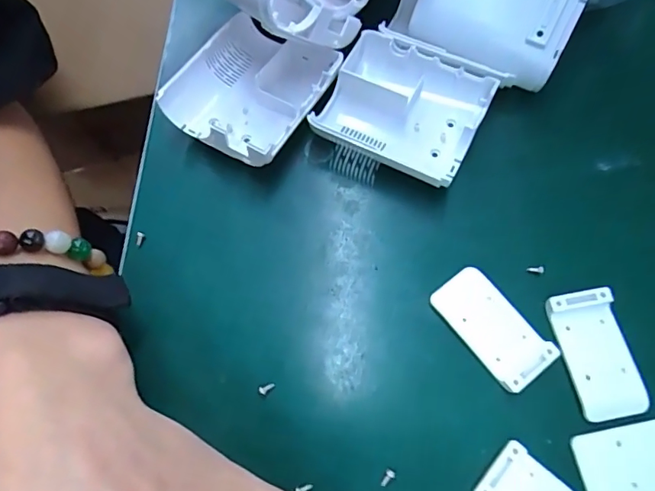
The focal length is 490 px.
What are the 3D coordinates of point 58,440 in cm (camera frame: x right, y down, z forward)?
(-8.5, 6.2, 15.5)

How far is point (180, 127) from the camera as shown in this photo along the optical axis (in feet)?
0.840

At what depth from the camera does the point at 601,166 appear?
10.19 inches

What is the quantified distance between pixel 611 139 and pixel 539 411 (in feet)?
0.497

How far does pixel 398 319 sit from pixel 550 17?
170 millimetres

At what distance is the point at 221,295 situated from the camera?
0.801ft

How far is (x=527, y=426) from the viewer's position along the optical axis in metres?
0.210

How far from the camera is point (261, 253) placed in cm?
25.2

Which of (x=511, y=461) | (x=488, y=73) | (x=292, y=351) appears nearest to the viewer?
(x=511, y=461)

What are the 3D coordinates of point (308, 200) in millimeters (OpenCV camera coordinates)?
(-10, -24, 258)

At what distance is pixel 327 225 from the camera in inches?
9.83

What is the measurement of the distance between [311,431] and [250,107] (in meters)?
0.169

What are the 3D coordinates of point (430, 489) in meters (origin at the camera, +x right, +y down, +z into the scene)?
(0.043, 0.102, 0.206)

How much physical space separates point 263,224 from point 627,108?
0.207 metres

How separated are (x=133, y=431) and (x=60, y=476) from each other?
1.04 inches

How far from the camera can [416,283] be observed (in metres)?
0.237

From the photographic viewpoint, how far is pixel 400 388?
220 mm

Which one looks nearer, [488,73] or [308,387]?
[308,387]

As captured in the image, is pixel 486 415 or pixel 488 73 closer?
pixel 486 415

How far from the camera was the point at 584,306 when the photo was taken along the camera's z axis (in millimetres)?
226

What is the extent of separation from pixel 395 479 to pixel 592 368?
0.100 meters

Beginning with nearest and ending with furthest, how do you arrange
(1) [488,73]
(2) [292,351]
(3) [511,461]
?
(3) [511,461] < (2) [292,351] < (1) [488,73]

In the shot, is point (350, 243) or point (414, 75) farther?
point (414, 75)
